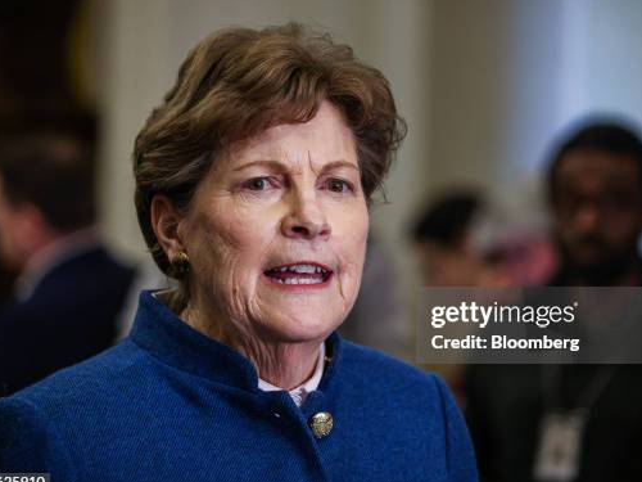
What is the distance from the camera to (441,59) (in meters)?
6.01

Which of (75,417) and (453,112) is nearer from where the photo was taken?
(75,417)

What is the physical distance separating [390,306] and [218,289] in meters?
2.47

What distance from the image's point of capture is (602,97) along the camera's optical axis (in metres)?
5.29

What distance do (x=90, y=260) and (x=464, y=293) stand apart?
5.12 feet

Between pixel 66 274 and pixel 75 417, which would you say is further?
pixel 66 274

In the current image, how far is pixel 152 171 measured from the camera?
1.81 metres

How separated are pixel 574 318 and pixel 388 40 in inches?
146

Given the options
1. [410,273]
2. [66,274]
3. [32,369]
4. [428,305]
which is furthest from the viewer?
[410,273]

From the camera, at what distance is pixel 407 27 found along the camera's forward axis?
5.70 m

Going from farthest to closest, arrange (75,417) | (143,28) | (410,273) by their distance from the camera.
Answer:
(410,273), (143,28), (75,417)

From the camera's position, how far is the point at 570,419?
2.53 metres

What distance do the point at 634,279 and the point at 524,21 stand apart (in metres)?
3.75

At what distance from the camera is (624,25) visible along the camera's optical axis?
4958 millimetres

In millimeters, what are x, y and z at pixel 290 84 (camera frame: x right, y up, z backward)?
(-43, 225, -1741)

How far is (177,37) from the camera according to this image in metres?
3.77

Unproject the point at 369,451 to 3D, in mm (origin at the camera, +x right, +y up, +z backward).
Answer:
(74, -325, -1867)

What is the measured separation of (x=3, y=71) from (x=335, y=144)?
421 centimetres

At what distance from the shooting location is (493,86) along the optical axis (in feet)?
19.5

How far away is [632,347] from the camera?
7.31ft

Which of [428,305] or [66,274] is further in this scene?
[66,274]

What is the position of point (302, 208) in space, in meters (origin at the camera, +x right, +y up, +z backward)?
(-0.03, 0.05, -1.73)

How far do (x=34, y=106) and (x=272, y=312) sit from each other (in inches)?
165
